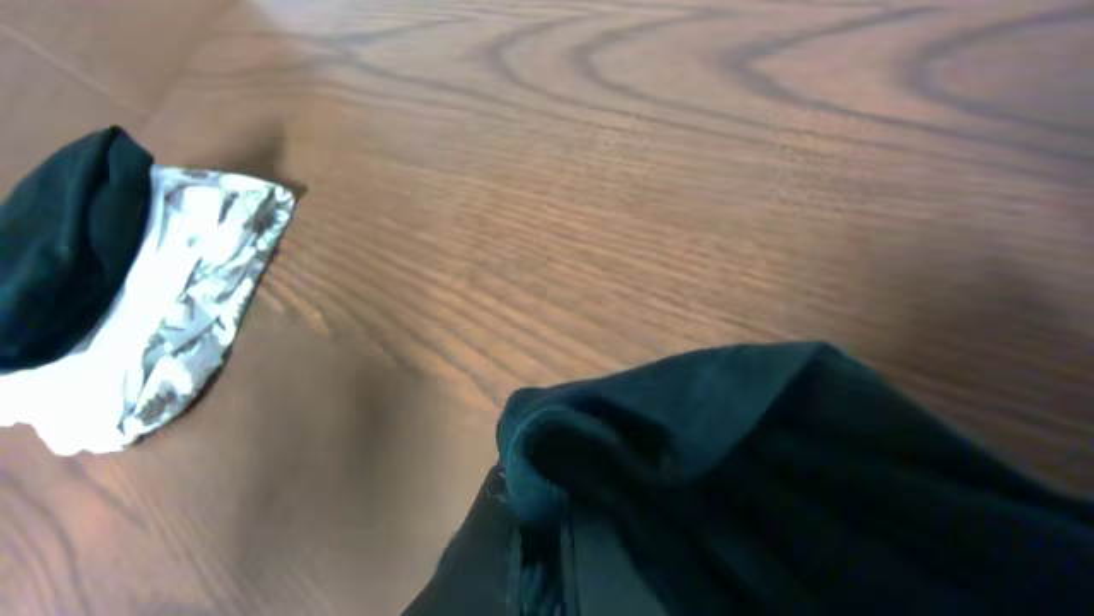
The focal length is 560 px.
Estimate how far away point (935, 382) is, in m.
0.22
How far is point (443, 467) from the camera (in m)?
0.31
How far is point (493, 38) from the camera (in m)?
0.44
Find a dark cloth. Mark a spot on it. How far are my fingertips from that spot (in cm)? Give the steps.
Where the fingertips would meet: at (540, 509), depth ≈ 9.5 cm
Dark cloth: at (74, 213), depth ≈ 38.2 cm
Forward = object depth − fingertip depth = 38.2 − 9.5 = 28.7 cm
Right of the fingertips ≈ -32.5 cm
Down from the fingertips ≈ -9.9 cm
Distance = √(forward² + right² + down²) = √(28.7² + (-32.5)² + (-9.9)²) = 44.5 cm
